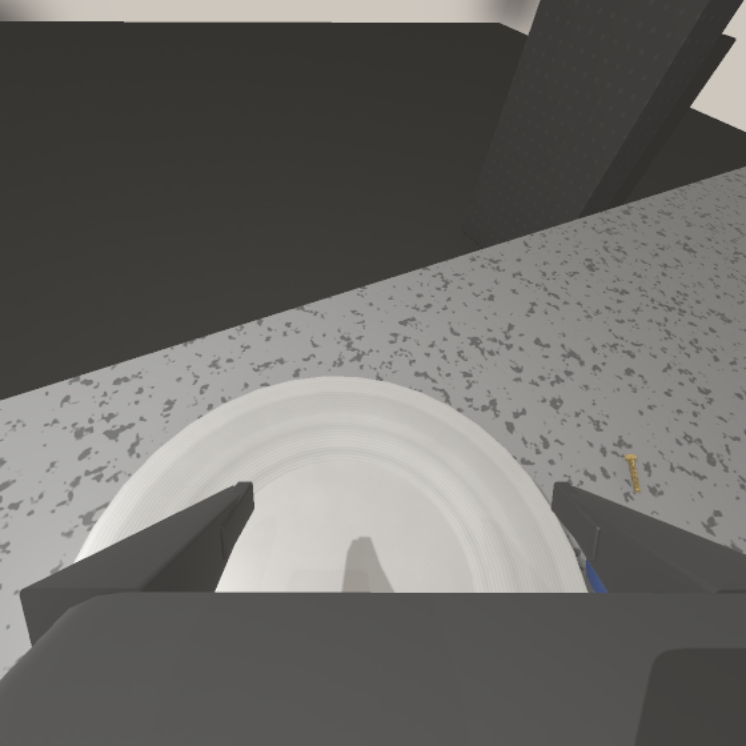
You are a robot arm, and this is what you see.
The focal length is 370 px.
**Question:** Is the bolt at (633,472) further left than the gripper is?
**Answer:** No.

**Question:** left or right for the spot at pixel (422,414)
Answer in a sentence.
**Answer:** Compared with the jaws, the spot at pixel (422,414) is off to the right.

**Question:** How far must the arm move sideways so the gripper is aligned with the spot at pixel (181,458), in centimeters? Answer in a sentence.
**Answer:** With respect to the gripper tips, the lateral displacement of the spot at pixel (181,458) is 11.8 centimeters left.

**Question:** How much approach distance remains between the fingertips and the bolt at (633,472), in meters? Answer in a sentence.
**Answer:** To be level with the bolt at (633,472), the gripper must still advance 0.115 meters.

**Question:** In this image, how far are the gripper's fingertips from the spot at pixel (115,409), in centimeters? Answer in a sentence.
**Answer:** The spot at pixel (115,409) sits 21.0 centimeters from the gripper's fingertips.

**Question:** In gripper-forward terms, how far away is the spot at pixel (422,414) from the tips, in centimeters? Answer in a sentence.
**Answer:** For the fingertips to be even with the spot at pixel (422,414), the arm must advance 11.5 centimeters.

